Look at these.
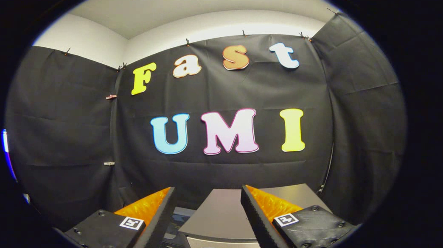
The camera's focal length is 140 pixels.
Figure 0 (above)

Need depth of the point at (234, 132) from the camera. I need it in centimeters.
86.3cm
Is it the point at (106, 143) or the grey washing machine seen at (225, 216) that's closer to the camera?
the grey washing machine seen at (225, 216)
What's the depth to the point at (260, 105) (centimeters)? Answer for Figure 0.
85.0cm
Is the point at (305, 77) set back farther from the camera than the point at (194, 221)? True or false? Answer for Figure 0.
true
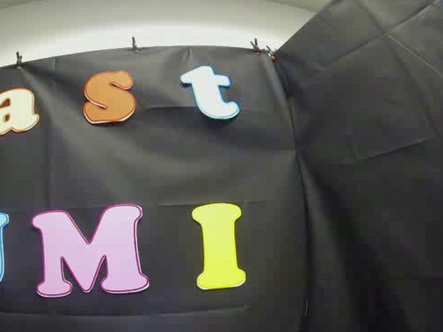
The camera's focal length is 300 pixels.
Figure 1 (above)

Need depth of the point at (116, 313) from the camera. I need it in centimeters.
72.4cm
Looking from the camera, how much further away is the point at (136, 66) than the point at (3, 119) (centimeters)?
24.6cm
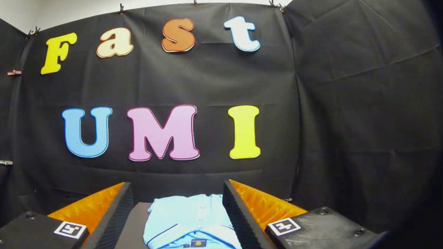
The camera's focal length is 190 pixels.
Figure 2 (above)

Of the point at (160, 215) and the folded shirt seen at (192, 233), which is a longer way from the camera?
the point at (160, 215)
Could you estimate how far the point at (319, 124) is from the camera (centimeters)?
89.7cm
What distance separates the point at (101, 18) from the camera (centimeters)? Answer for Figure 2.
87.0cm
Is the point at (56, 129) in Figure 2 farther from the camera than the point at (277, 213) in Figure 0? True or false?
true
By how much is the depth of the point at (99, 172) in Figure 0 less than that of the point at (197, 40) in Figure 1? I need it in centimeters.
66.5cm
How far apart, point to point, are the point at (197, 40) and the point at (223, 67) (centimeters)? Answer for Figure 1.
34.5cm
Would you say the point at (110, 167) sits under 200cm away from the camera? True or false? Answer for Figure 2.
true
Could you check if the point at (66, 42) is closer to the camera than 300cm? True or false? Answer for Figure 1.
true
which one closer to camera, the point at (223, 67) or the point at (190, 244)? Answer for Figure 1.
the point at (190, 244)
